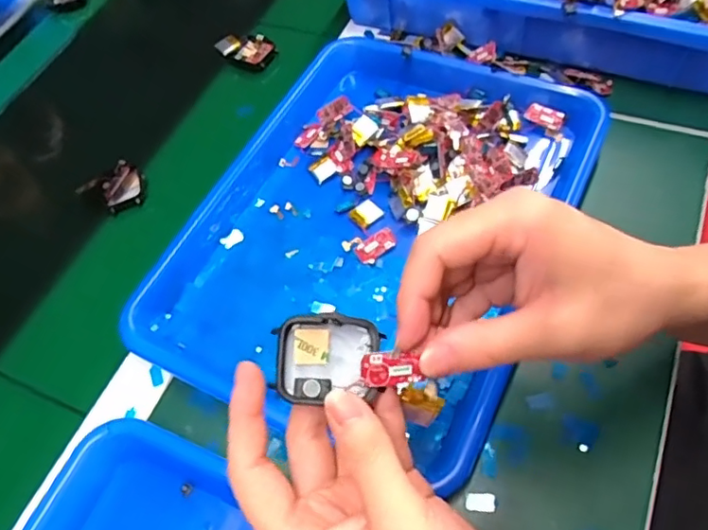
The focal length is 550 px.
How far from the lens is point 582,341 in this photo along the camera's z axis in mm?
223

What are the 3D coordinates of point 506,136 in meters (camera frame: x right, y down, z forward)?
(0.120, -0.101, 0.433)

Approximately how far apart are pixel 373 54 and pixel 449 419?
12.80 inches

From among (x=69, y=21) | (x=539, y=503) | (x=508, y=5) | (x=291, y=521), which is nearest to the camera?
(x=291, y=521)

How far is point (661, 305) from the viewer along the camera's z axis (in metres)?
0.23

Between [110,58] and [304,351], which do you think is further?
[110,58]

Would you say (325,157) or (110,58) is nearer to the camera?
(325,157)

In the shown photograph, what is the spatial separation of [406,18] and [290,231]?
247mm

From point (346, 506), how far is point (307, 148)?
30.8 centimetres

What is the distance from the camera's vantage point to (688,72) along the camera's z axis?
1.424 feet

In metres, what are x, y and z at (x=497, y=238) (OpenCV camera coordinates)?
(0.058, -0.011, 0.225)

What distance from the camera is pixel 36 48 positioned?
63.4 centimetres

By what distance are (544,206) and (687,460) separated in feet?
1.00

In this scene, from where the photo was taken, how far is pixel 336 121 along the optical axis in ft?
1.51

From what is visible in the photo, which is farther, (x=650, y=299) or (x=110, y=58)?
(x=110, y=58)

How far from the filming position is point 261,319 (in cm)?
38.6

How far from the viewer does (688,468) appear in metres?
0.41

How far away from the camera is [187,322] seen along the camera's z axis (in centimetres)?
39.3

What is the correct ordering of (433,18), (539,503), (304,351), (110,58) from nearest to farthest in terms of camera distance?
(304,351) → (539,503) → (433,18) → (110,58)

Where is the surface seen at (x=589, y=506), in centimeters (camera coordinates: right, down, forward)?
(13.2, 13.5, 30.8)

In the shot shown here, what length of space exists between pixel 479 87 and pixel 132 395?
0.36 meters

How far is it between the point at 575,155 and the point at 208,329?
12.08 inches

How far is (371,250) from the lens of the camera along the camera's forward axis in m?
0.40
